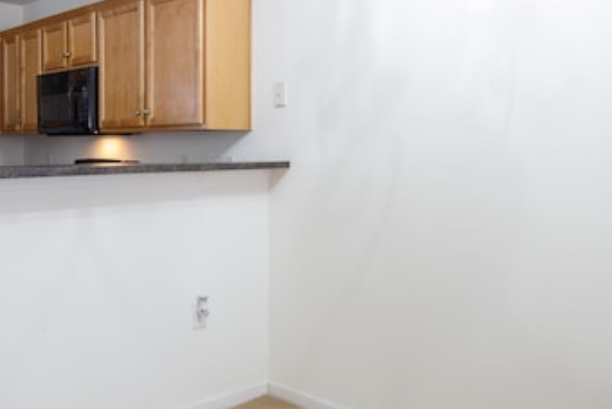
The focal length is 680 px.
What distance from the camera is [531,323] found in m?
2.56

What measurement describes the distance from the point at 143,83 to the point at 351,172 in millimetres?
1360

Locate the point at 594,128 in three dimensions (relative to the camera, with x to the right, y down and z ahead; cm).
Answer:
(97, -26, 235)

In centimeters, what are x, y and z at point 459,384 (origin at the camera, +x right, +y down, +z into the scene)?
(60, 70, 278)

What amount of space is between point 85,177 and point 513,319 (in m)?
1.73

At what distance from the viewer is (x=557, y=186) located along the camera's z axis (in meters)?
2.46

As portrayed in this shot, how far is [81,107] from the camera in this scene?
4116 millimetres

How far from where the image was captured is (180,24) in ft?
11.2

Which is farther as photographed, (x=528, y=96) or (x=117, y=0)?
(x=117, y=0)

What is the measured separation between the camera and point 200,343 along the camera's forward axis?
3210mm

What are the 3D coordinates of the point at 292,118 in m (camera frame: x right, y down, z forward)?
(-0.07, -0.43, 3.35)

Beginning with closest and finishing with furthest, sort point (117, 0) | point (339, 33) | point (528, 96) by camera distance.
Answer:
1. point (528, 96)
2. point (339, 33)
3. point (117, 0)

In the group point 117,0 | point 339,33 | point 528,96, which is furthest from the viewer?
point 117,0

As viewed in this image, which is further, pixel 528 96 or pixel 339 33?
pixel 339 33

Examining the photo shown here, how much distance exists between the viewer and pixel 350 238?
3141 mm

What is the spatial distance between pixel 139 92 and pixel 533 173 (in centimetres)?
218

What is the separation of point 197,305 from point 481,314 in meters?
1.27

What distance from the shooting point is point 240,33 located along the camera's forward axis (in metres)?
3.46

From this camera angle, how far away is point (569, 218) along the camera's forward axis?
7.99 feet

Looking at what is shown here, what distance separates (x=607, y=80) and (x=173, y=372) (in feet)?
7.00

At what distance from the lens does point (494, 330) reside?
267 cm

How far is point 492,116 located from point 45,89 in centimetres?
310
